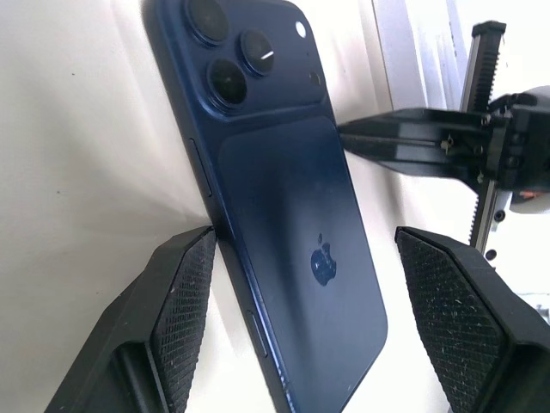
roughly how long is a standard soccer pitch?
it's usually about 100 to 110 metres long.
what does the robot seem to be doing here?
reaching to pick up a phone
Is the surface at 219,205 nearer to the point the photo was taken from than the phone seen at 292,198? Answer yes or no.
yes
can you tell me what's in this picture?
a dark blue phone lies face down on a pale surface between black gripper fingers, with another black gripper-like part at the right.
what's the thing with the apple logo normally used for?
it's a phone, normally used for calls, messages, photos and apps.
